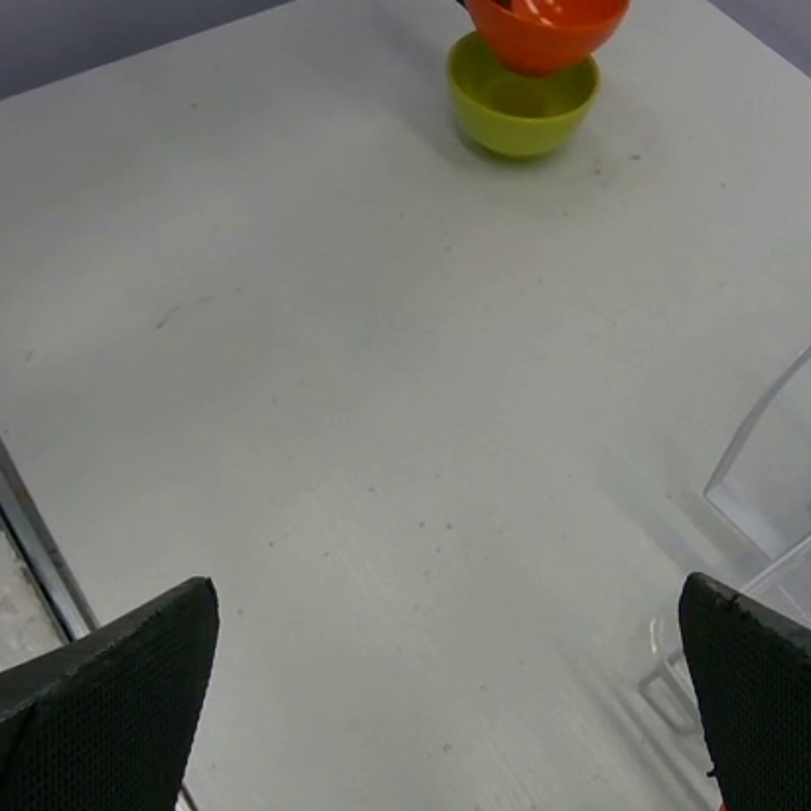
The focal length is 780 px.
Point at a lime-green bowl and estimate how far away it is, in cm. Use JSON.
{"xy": [521, 117], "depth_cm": 58.7}
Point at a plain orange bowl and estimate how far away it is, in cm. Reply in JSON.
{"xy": [539, 38], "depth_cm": 50.0}
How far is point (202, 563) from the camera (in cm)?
42.5
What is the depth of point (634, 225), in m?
0.568
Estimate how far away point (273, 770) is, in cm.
37.8
